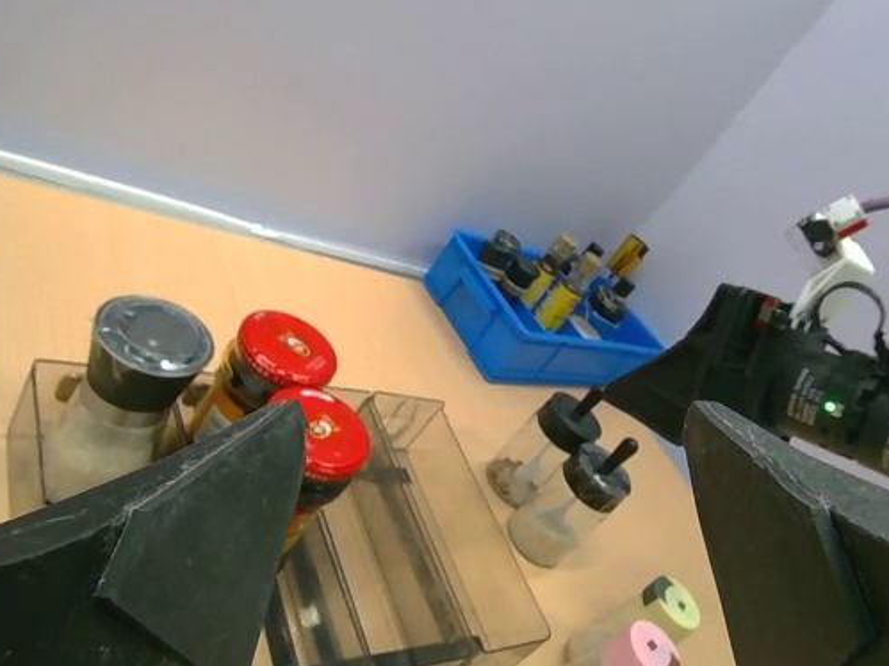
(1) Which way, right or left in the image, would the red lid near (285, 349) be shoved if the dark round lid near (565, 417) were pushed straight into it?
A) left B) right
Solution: A
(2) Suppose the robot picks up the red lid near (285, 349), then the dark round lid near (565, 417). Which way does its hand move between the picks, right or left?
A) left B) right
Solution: B
